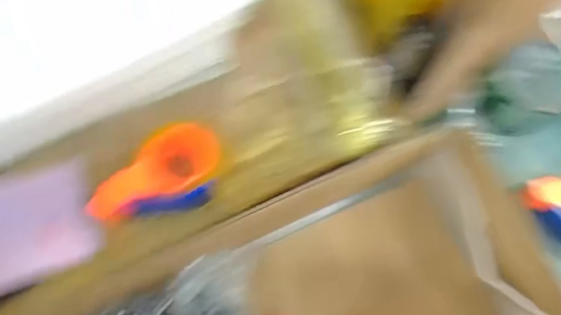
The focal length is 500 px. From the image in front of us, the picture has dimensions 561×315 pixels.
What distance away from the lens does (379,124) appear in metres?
0.71

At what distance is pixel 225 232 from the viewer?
773mm

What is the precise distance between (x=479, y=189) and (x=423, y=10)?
25.9 cm

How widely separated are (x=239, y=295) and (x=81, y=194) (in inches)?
10.55

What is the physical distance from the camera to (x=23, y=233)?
2.328 feet

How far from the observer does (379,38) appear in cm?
74.2

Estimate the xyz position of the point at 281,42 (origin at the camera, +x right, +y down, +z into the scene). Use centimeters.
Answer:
(0.2, -15.5, 67.7)

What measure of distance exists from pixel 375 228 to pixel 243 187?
25.9 centimetres

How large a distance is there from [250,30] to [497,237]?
402 millimetres

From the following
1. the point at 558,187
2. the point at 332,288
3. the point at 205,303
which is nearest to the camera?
the point at 205,303

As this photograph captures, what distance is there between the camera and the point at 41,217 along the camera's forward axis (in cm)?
71.7

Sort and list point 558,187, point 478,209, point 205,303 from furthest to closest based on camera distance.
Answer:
point 558,187 → point 205,303 → point 478,209

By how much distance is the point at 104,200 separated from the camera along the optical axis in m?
0.63

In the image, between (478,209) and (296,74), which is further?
(296,74)

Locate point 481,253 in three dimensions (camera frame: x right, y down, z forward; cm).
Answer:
(23.9, 11.4, 59.8)

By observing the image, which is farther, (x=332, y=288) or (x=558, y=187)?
(x=332, y=288)

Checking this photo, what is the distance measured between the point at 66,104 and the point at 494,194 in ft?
1.70

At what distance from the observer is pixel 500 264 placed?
0.59 meters

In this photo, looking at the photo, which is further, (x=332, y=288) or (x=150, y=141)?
(x=332, y=288)

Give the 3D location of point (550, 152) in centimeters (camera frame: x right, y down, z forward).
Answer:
(42.9, -0.9, 79.9)

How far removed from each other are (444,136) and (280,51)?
0.24 m

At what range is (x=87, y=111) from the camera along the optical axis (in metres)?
0.62

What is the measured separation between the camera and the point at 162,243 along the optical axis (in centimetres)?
74.6
